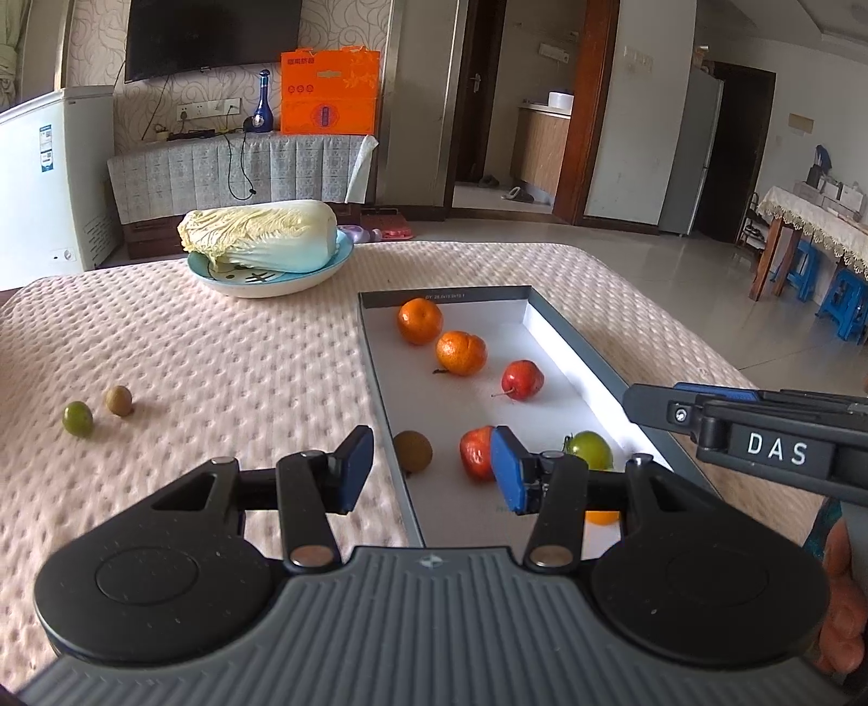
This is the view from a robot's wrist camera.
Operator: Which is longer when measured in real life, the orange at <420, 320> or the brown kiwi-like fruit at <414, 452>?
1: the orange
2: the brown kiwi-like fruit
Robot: 1
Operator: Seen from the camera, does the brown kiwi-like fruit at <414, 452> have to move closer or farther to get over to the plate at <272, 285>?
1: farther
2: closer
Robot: 1
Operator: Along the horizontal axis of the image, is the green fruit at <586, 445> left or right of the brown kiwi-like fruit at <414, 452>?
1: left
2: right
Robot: 2
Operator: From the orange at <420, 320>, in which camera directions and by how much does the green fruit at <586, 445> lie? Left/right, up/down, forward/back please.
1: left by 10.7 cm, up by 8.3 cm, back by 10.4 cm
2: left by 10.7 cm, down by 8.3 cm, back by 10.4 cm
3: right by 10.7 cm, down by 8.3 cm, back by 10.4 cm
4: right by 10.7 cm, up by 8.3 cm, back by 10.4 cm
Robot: 3
